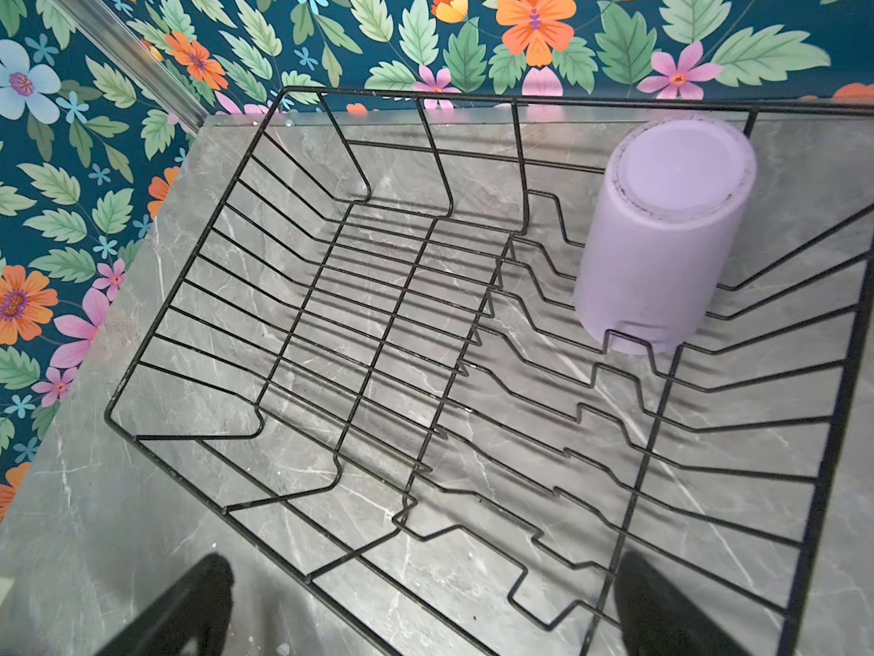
> State whether the lilac tumbler seen at [657, 243] appears left or right of the gripper.
right
> Seen from my wrist camera, is the lilac tumbler seen at [657, 243] above or below my line, and how far (mm)?
up by 40 millimetres
> What distance is the lilac tumbler seen at [657, 243] from the camera at (mm)?
190 millimetres
